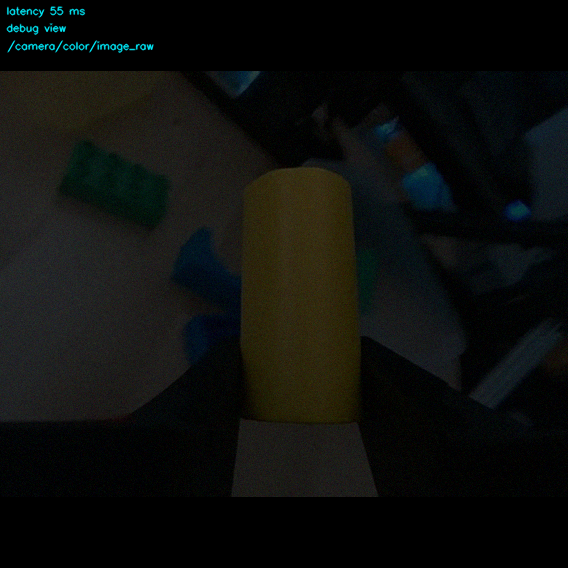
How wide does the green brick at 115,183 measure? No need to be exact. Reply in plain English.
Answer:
About 0.04 meters.
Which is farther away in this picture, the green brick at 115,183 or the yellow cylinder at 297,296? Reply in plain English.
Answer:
The green brick is farther.
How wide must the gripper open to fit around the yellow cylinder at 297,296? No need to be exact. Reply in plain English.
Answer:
My estimate is 0.03 meters.
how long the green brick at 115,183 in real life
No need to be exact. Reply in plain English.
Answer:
I'd say 0.06 meters.
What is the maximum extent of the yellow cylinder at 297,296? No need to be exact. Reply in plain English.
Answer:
0.06 meters or so.
